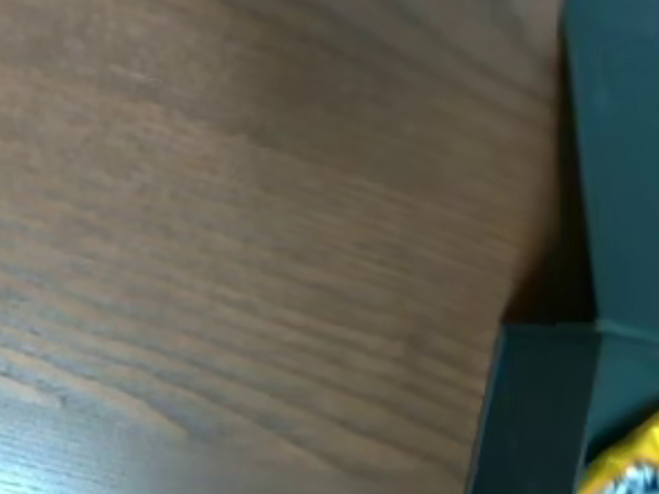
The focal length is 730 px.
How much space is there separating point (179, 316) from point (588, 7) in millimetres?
262

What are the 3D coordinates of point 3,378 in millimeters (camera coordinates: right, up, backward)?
(-146, -59, -312)

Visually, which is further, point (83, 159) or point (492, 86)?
point (492, 86)

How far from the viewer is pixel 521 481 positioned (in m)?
0.327

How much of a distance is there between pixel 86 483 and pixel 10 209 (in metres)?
0.129

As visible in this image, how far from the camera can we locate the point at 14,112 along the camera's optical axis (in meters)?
0.320

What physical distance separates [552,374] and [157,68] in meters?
0.226

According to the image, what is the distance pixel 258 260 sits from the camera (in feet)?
1.127

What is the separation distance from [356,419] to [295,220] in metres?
0.101

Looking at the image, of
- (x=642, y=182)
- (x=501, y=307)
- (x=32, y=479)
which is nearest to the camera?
(x=32, y=479)

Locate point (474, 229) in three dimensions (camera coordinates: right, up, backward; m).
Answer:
(0.072, 0.008, -0.372)

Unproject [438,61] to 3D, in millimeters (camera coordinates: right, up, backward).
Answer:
(53, 91, -372)

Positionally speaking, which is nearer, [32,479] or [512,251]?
[32,479]

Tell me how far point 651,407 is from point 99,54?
32.3 centimetres

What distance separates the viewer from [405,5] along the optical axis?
14.52 inches

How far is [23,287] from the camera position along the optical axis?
1.037 feet

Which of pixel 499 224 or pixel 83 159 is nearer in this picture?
pixel 83 159

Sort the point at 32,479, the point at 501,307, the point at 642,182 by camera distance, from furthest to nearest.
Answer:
the point at 501,307 → the point at 642,182 → the point at 32,479

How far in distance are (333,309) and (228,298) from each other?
5.1 cm

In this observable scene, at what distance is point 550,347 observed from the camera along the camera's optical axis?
332 millimetres

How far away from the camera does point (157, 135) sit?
0.335 metres

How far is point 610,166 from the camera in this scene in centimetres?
34.5

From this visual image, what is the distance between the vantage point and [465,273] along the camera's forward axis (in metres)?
0.369
